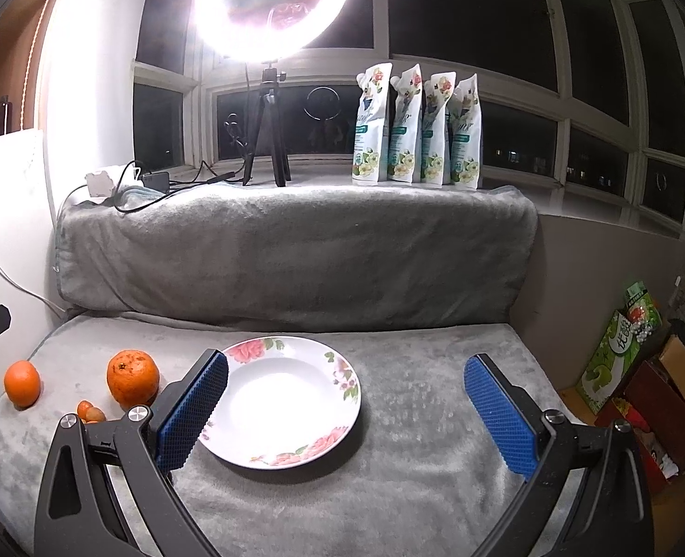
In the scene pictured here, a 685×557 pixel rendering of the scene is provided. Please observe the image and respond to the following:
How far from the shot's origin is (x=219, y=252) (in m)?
0.347

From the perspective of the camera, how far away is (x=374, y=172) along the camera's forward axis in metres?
0.485

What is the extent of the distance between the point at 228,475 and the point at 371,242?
1.008 ft

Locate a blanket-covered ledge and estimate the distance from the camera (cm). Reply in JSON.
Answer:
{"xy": [296, 249], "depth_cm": 35.3}

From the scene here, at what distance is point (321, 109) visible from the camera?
3.201 feet

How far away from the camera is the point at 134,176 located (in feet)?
1.276

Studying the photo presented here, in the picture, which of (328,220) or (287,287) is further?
(287,287)

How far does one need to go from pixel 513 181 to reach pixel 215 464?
1.331 m

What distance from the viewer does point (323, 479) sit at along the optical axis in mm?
205

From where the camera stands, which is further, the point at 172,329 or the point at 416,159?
the point at 416,159

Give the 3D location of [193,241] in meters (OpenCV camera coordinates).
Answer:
(-0.198, -0.048, 0.341)

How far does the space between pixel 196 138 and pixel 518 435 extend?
1.223 meters

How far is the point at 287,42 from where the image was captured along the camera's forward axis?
12.64 inches

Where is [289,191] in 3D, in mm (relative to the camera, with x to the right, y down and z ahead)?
(-67, -109, 343)

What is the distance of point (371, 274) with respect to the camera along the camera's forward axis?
0.375 meters

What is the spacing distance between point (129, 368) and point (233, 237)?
0.208 meters

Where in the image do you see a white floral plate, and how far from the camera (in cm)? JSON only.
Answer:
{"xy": [291, 402], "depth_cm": 28.3}

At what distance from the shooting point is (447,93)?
412 millimetres

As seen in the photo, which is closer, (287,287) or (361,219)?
(361,219)
